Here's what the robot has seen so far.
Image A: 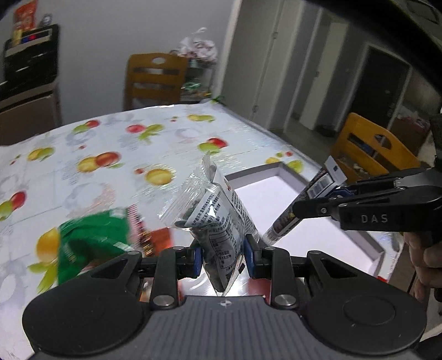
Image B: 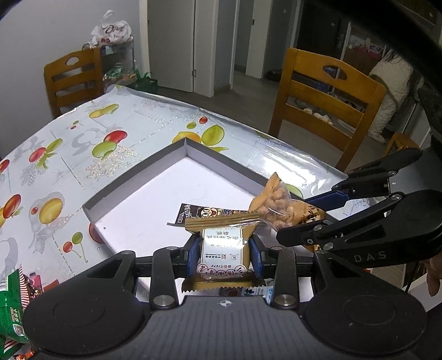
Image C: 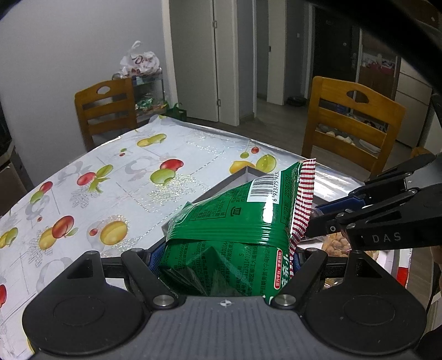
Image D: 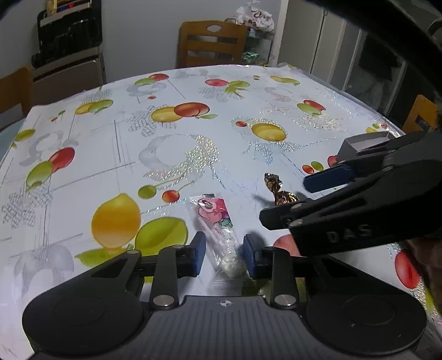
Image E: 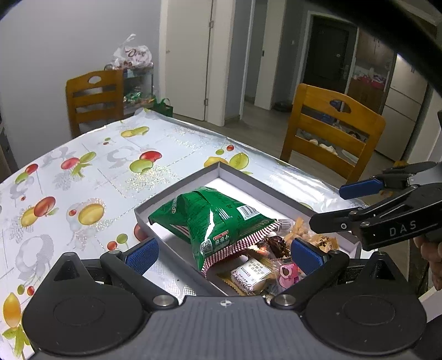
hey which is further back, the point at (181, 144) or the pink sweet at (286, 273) the point at (181, 144)
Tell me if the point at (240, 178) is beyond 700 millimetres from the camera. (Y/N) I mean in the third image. N
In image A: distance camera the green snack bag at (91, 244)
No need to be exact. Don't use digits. one hundred eighty-two millimetres
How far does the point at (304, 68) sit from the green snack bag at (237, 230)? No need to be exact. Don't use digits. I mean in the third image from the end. four thousand two hundred ninety-three millimetres
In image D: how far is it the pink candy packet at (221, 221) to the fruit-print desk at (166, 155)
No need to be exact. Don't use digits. one hundred twenty-four millimetres
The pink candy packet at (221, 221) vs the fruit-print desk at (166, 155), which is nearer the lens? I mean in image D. the pink candy packet
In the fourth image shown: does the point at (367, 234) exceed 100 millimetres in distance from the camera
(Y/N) N
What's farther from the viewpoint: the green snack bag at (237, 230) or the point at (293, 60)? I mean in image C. the point at (293, 60)
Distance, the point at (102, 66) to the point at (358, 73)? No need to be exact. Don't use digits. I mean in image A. four thousand one hundred thirty-five millimetres
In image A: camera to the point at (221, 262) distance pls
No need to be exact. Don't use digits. one hundred twenty-seven millimetres
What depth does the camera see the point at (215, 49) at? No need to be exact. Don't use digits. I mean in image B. two thousand four millimetres
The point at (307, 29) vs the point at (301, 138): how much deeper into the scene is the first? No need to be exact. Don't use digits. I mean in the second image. eight hundred fifty-four millimetres
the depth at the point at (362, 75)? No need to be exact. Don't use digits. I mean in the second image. five hundred thirty-nine millimetres
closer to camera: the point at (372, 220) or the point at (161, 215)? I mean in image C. the point at (372, 220)
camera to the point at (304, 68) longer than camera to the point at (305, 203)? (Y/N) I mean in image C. Y
